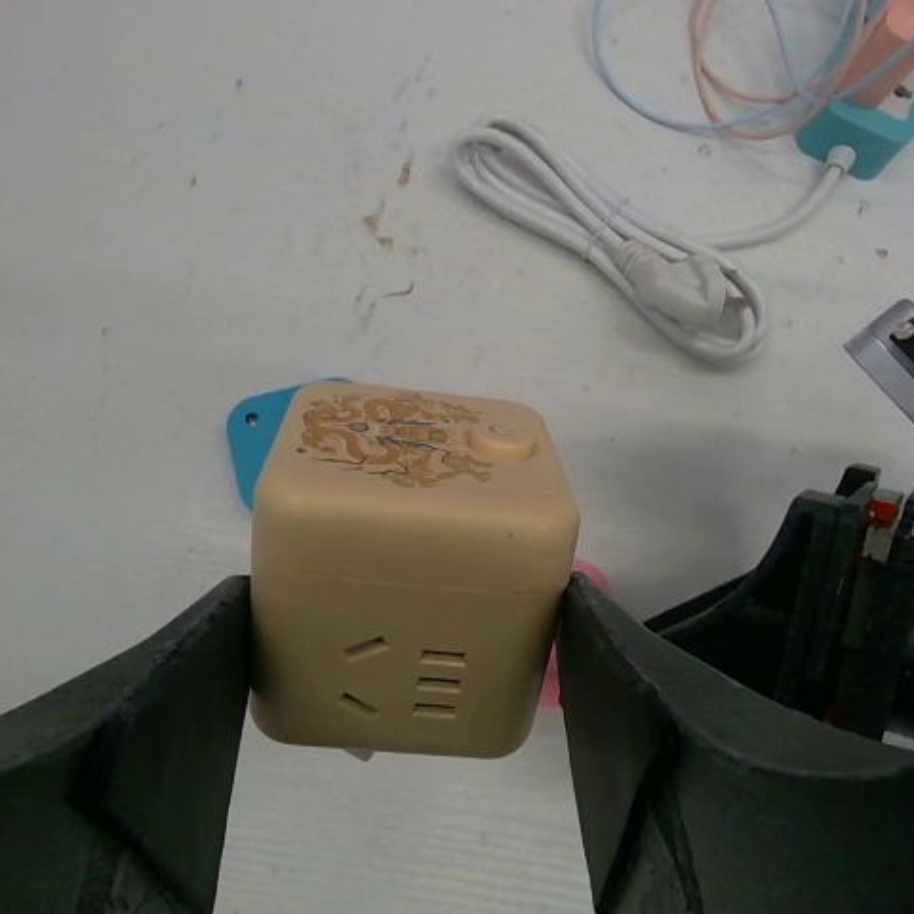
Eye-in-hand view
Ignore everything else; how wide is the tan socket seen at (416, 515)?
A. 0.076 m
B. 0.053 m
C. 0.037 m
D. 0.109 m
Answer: B.
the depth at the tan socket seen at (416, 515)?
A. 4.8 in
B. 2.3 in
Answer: A.
